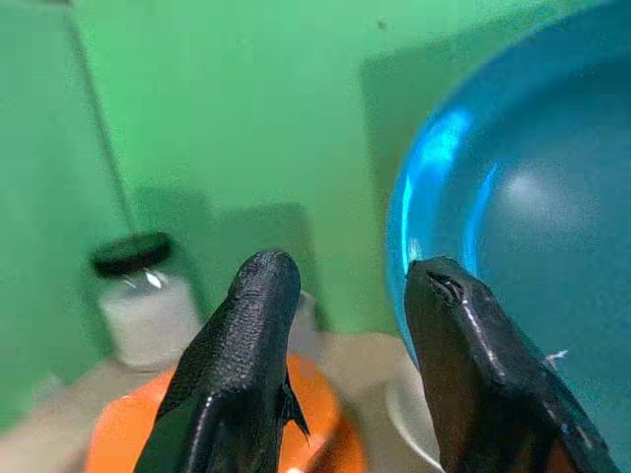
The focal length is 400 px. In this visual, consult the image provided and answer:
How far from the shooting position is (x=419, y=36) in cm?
38.9

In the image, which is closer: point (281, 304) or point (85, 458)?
point (281, 304)

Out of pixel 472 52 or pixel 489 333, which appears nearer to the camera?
pixel 489 333

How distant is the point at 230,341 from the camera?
67mm

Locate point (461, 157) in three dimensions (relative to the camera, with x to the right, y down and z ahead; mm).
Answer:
(79, -45, 220)

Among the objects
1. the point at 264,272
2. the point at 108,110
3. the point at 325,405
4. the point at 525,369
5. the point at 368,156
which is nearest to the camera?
the point at 525,369

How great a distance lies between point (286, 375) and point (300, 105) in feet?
1.350

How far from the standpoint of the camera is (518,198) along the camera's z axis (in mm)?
213

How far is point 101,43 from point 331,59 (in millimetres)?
320

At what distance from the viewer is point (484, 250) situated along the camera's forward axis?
21.5 cm

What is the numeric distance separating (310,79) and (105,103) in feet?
0.986

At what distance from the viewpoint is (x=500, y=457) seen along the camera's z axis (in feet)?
0.205

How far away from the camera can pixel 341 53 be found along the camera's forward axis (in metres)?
0.418

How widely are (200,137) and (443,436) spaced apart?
1.613ft

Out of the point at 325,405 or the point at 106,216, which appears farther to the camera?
the point at 106,216

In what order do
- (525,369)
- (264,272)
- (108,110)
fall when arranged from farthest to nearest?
(108,110)
(264,272)
(525,369)

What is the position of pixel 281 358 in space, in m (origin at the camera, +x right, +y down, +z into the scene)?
(-0.007, 0.022, 0.075)

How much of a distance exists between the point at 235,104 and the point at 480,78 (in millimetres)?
331

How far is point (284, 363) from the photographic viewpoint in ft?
0.252

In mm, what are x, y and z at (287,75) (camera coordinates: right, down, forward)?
(-35, -181, 444)

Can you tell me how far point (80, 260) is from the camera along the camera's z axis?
525 millimetres

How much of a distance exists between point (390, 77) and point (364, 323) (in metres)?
0.296

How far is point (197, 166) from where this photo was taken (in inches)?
20.44
